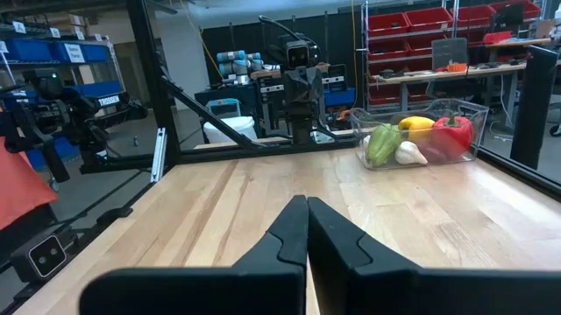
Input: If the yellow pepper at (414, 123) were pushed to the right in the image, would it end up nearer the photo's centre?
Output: no
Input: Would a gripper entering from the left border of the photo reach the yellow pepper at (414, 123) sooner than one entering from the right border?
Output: no
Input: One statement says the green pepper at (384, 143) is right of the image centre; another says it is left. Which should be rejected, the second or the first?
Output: the second
